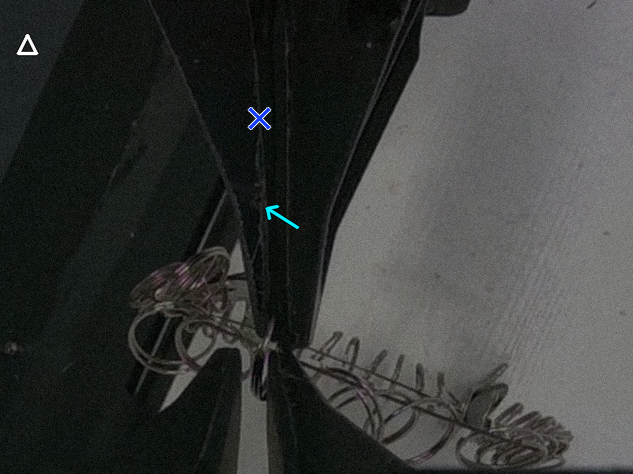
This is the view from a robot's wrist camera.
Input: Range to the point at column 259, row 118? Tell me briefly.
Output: Roughly 4.5 inches from the viewpoint.
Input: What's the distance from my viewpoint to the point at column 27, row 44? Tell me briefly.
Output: It's about 16.2 inches away.
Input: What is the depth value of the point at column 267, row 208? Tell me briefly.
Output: The point at column 267, row 208 sits about 4.9 inches away.
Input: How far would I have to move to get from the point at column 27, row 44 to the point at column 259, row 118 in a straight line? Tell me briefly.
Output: 14.2 inches
